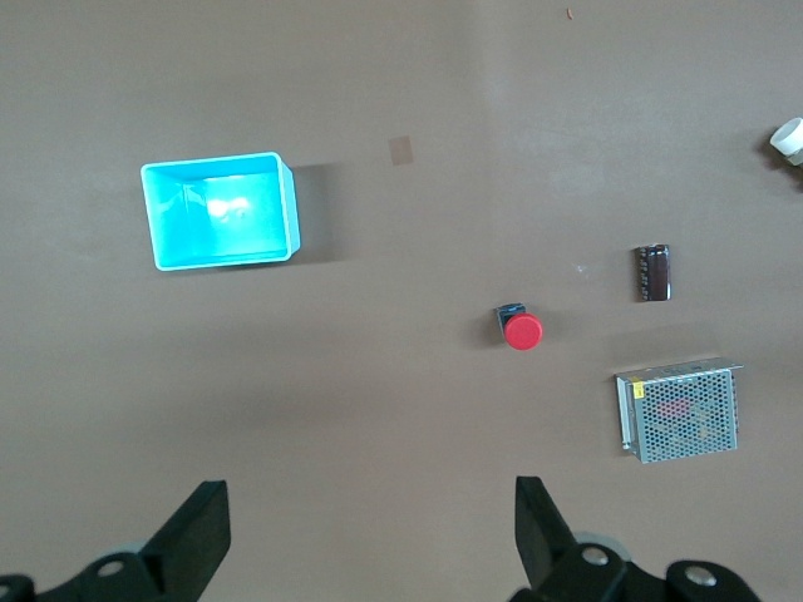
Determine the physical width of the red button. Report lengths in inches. 1.5 inches
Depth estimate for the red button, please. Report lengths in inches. 19.6 inches
